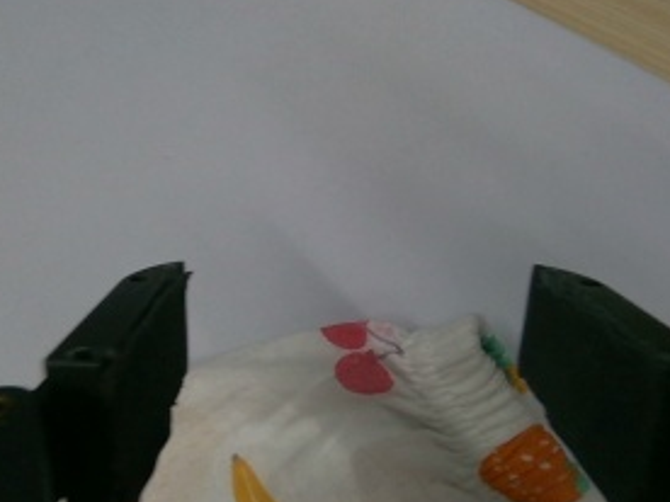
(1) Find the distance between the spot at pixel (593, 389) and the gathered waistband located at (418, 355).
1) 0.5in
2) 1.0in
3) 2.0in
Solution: 3
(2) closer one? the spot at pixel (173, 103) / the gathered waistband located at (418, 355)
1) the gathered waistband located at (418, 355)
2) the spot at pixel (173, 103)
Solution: 1
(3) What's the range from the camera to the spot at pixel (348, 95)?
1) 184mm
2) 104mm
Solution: 1
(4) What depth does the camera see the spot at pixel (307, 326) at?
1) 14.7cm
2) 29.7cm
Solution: 1
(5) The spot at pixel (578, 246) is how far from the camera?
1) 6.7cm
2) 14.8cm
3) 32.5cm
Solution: 2
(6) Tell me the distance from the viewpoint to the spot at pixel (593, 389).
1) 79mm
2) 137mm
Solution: 1
